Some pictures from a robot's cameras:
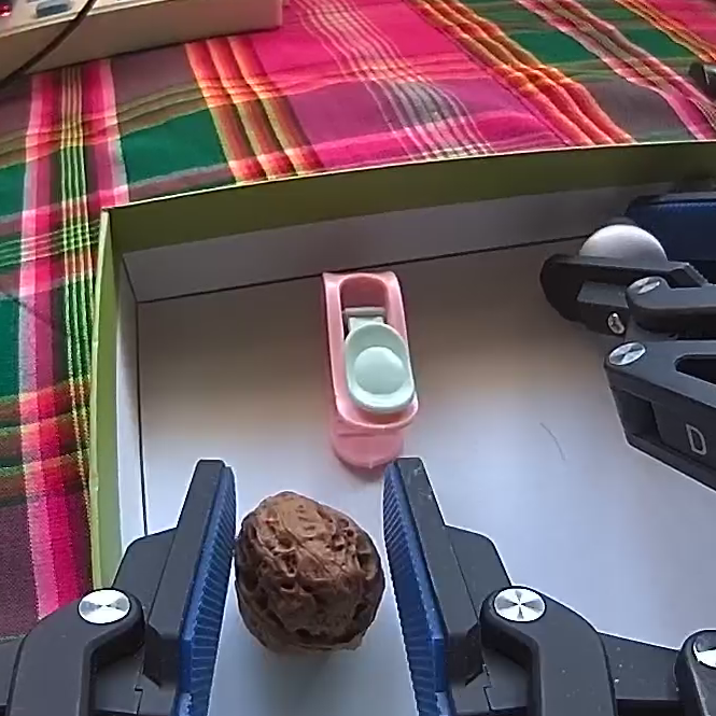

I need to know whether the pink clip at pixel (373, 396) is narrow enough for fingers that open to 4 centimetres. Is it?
Yep.
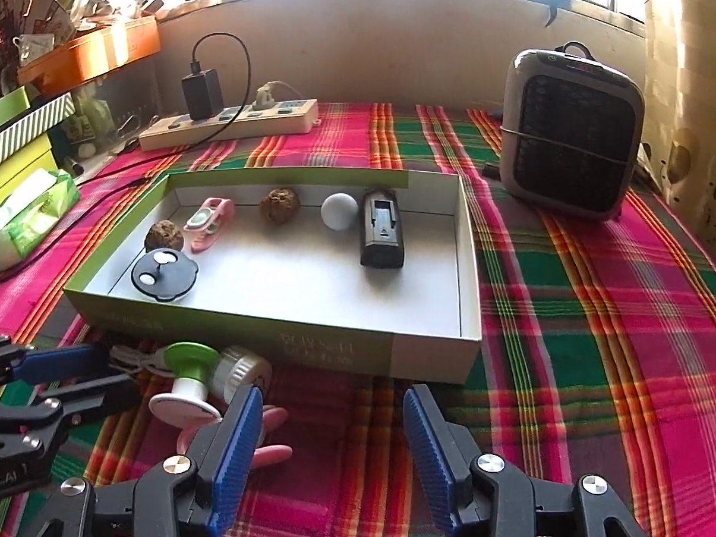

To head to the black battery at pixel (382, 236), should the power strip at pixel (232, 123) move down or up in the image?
Down.
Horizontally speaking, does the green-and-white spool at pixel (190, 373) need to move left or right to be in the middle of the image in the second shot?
Right.
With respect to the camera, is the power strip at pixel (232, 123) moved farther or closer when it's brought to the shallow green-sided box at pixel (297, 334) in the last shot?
Closer.
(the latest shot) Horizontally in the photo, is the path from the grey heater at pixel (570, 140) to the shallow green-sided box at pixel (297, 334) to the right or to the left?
Left.
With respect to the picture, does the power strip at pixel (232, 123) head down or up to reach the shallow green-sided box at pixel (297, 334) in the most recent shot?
Down.
